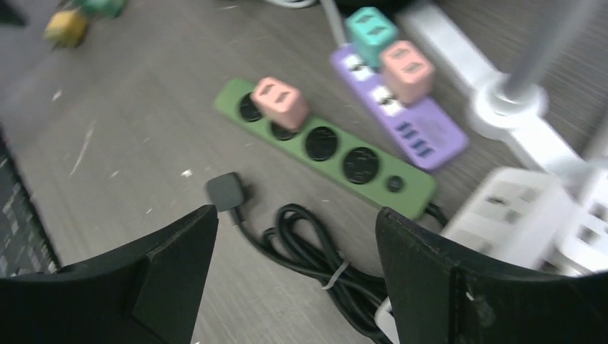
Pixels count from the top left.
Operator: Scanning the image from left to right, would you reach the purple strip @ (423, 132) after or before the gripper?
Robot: After.
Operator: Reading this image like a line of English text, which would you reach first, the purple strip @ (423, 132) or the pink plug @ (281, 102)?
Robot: The pink plug.
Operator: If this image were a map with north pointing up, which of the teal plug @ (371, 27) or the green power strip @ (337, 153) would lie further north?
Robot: The teal plug.
